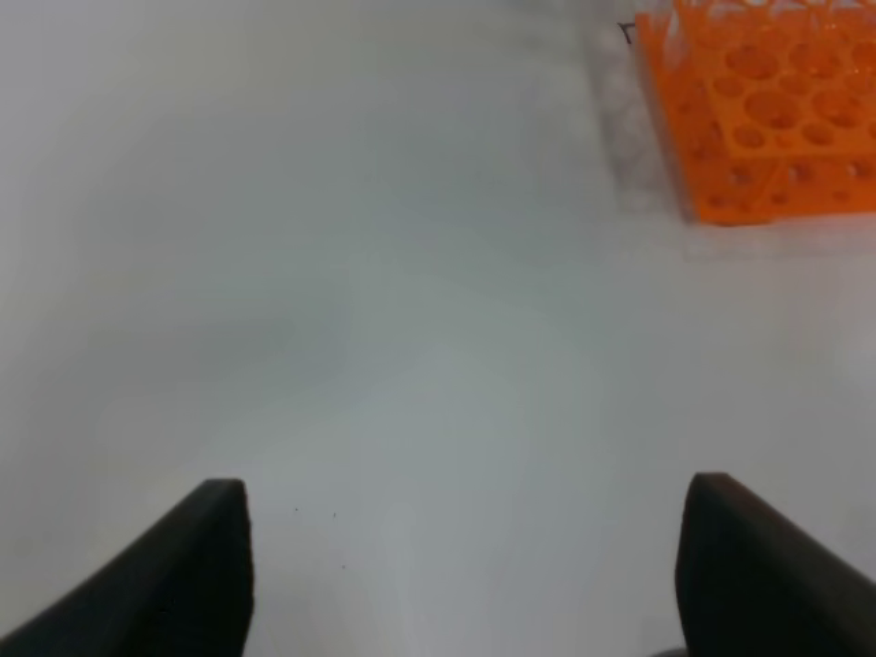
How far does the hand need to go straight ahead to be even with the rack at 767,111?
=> About 33.3 centimetres
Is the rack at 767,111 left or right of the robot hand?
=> Right
